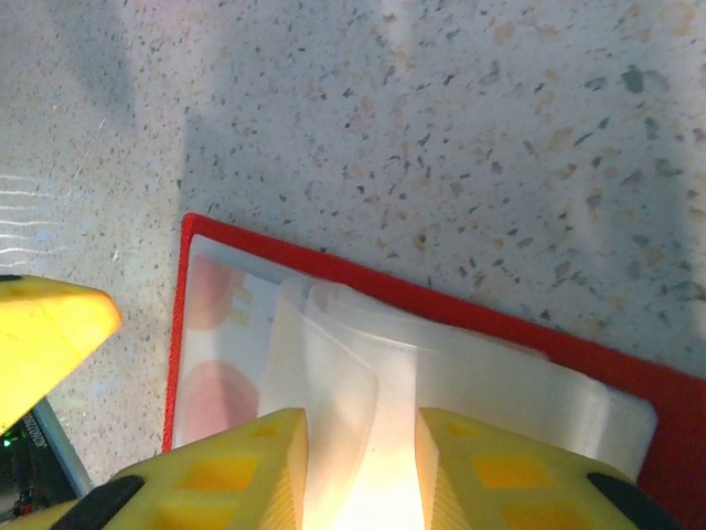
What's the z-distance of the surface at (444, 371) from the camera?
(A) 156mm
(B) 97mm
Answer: (B)
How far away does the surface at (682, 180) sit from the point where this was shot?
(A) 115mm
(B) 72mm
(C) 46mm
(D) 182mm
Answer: (B)
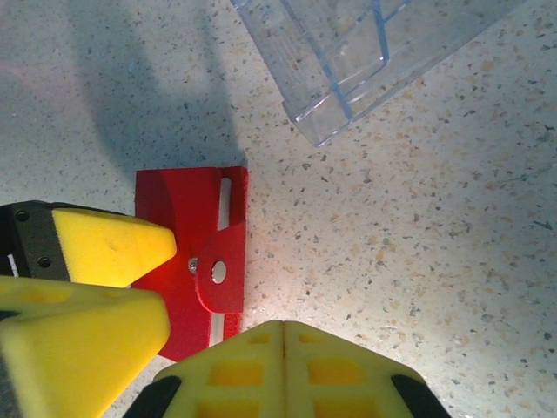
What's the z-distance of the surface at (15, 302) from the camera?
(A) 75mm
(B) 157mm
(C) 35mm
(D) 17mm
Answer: (A)
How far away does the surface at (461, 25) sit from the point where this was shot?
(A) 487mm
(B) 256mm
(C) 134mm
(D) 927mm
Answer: (C)
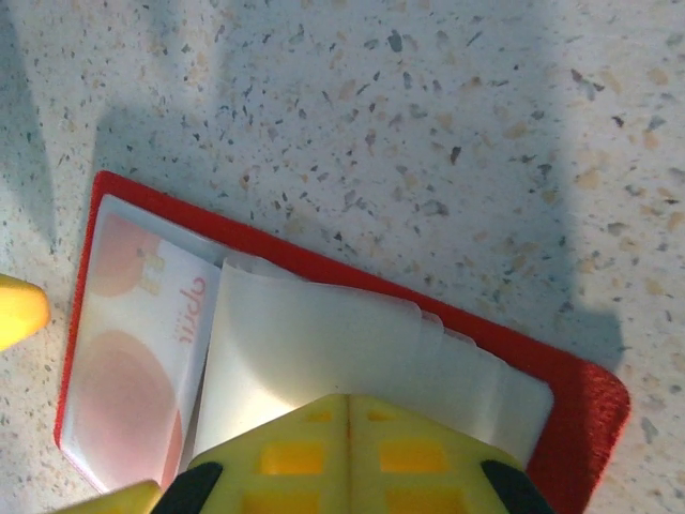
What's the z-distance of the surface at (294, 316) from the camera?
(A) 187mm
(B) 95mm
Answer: (B)
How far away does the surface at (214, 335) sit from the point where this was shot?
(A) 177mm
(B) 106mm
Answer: (B)
